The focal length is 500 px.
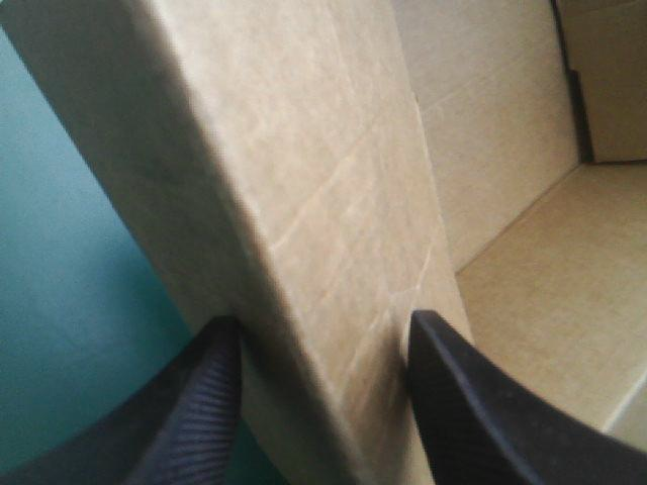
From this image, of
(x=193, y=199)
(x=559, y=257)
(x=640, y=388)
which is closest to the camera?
(x=193, y=199)

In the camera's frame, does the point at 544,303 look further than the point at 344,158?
Yes

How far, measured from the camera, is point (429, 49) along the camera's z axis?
262mm

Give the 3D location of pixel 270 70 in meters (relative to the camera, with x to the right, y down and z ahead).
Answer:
(-0.010, -0.029, 0.099)

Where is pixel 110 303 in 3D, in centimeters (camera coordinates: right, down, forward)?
(-12.1, 5.0, 29.1)

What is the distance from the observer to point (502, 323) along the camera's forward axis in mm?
273

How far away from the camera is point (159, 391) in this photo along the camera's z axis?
0.277 ft

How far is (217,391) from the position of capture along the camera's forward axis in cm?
9.7

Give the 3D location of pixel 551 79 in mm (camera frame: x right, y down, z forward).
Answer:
(158, -95, 345)

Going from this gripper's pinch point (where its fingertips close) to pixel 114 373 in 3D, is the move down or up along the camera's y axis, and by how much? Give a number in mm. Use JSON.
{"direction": "down", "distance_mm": 56}

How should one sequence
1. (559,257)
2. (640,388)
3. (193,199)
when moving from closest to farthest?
(193,199)
(640,388)
(559,257)

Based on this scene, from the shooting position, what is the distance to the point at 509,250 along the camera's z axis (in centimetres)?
32.7

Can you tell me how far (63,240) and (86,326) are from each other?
51mm

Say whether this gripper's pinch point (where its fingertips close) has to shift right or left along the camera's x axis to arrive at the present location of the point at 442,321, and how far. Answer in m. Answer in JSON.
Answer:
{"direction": "right", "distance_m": 0.025}

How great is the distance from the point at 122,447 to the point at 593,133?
0.383 m

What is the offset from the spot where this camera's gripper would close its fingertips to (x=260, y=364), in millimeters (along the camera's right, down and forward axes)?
(-16, 6, 6)

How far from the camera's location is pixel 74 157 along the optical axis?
12.01 inches

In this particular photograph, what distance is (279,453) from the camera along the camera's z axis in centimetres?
17.6

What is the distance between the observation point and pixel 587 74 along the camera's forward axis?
0.344 meters

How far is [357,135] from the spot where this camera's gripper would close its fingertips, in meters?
0.055

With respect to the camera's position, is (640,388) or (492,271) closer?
(640,388)

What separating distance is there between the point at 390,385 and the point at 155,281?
0.690ft

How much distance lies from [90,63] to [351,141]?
6.1cm

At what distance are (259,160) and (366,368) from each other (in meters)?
0.059

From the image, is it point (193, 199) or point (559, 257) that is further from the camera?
point (559, 257)

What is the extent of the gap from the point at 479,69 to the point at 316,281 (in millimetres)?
230

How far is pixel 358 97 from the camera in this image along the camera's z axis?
136 millimetres
